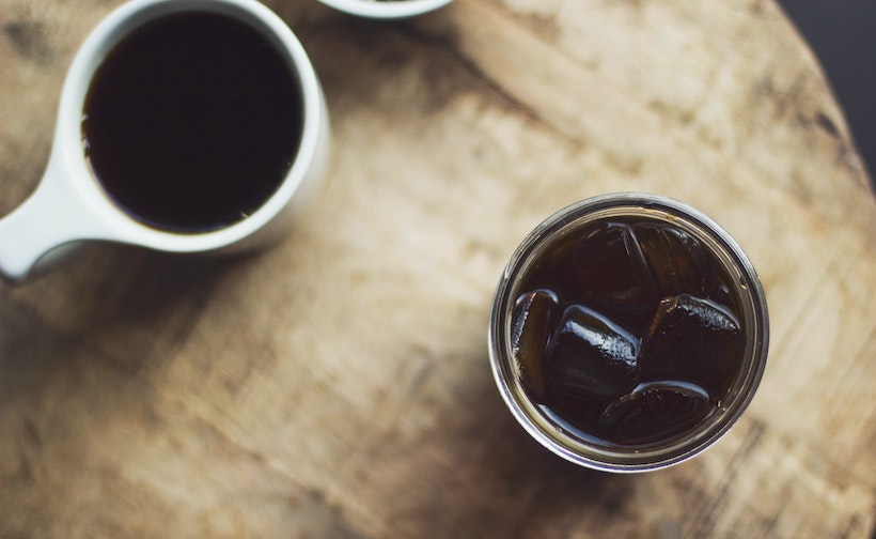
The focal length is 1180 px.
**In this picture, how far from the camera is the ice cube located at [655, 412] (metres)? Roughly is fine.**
Roughly 0.32 m from the viewpoint.

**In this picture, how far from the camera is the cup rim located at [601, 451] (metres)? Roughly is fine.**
Roughly 0.32 m from the viewpoint.

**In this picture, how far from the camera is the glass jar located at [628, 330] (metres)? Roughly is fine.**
Roughly 0.32 m from the viewpoint.

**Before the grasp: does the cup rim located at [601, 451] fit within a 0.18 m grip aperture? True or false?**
True

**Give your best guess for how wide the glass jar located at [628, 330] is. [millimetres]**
Probably around 76 mm.

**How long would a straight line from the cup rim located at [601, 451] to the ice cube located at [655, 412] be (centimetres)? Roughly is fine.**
roughly 2 cm

